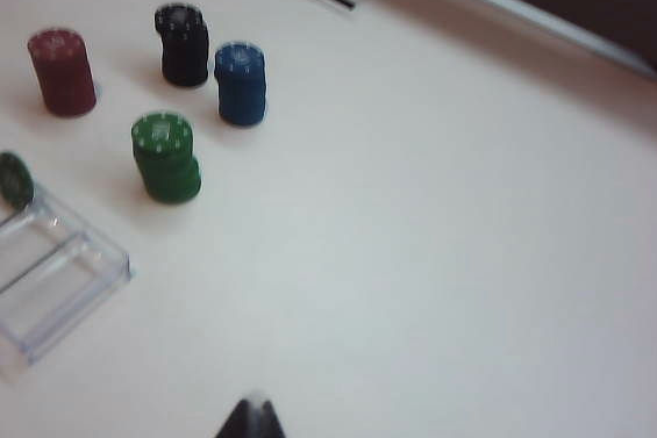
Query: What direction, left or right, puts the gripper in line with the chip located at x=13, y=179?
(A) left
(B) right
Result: (A) left
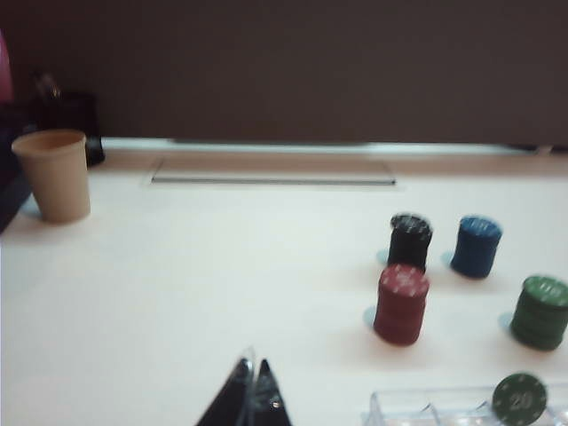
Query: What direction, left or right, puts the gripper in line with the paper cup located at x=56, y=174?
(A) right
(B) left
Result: (B) left
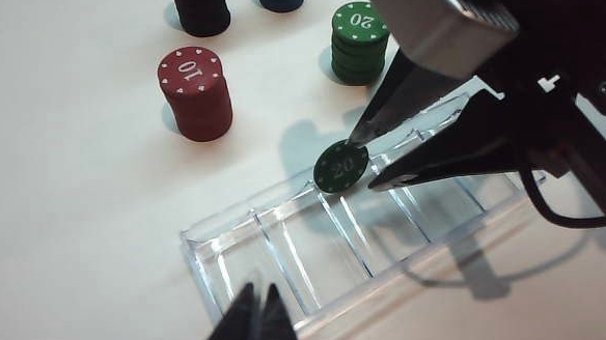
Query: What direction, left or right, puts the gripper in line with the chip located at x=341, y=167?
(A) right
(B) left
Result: (A) right
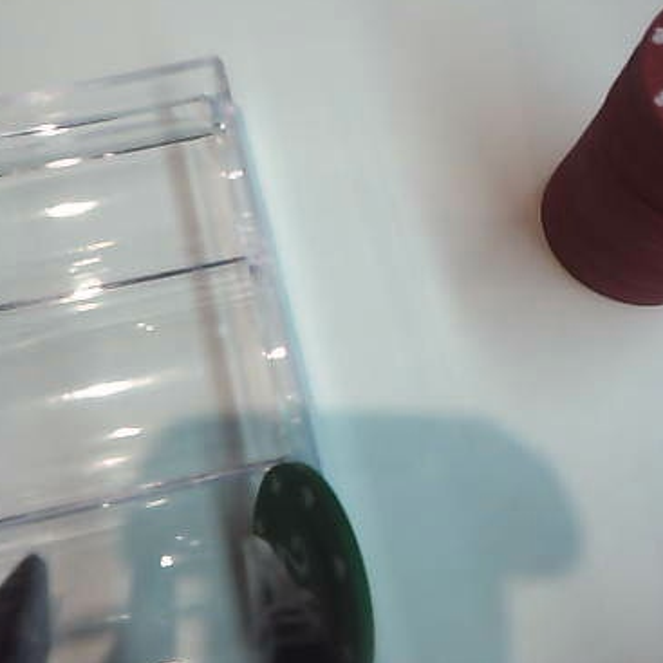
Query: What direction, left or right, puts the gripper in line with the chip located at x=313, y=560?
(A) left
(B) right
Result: (B) right
